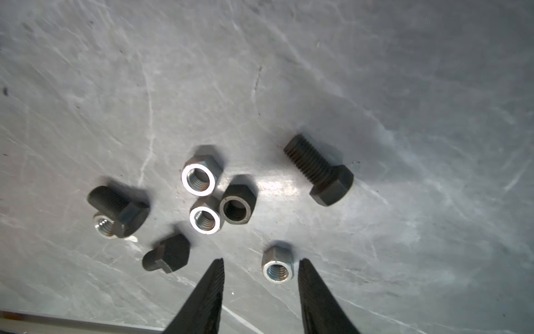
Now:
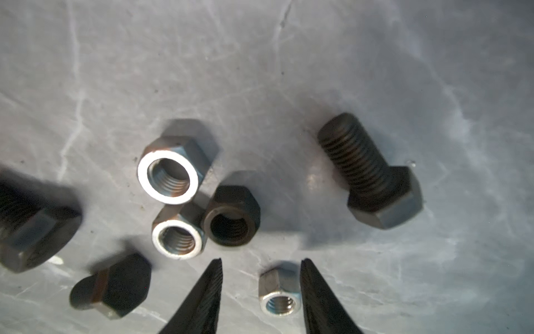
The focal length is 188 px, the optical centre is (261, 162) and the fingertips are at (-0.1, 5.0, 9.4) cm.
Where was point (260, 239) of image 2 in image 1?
[259, 222]
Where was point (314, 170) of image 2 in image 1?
[289, 171]
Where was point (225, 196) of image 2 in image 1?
[232, 190]
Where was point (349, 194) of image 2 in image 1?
[312, 186]
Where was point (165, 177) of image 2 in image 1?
[196, 180]
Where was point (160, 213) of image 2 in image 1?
[194, 204]
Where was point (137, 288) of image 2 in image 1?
[182, 255]
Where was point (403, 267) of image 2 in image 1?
[376, 247]
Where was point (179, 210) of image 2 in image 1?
[205, 200]
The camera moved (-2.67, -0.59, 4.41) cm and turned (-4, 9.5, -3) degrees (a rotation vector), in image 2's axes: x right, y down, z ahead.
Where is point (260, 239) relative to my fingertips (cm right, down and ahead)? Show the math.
Match in image 1: (259, 222)
Lens distortion: small
Without the rotation = (259, 222) rotated by (4, -9.5, 3) degrees = (225, 208)
Parallax in x = 225 - 260 = -35 px
Pixels from centre = 225 - 261 = -36 px
Depth = (focal length × move right - pixels from centre × move ahead) / parallax = (188 × (-2.67) - (-36) × 4.41) / (-35) = (-501.96 - (-158.76)) / (-35) = -343.2 / (-35) = 9.8 cm
Right of the camera ≈ 0.0 cm
Down from the camera ≈ 3.8 cm
From the fingertips = (right, down, depth) - fingertips = (0.0, 3.8, 9.8) - (-0.1, 5.0, 9.4) = (0.1, -1.2, 0.4) cm
Between the fingers? maybe
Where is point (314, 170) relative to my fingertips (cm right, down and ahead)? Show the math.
Match in image 1: (289, 171)
Lens distortion: small
Without the rotation = (289, 171) rotated by (4, -9.5, 3) degrees = (257, 158)
Parallax in x = 257 - 314 = -57 px
Pixels from centre = 257 - 261 = -4 px
Depth = (focal length × move right - pixels from centre × move ahead) / parallax = (188 × (-2.67) - (-4) × 4.41) / (-57) = (-501.96 - (-17.64)) / (-57) = -484.32 / (-57) = 8.5 cm
Right of the camera = (x - centre x) × depth / focal length = (314 - 261) × 8.5 / 188 = 2.4 cm
Down from the camera = (y - centre y) × depth / focal length = (170 - 162) × 8.5 / 188 = 0.4 cm
From the fingertips = (right, down, depth) - fingertips = (2.4, 0.4, 8.5) - (-0.1, 5.0, 9.4) = (2.5, -4.6, -0.9) cm
Between the fingers? no
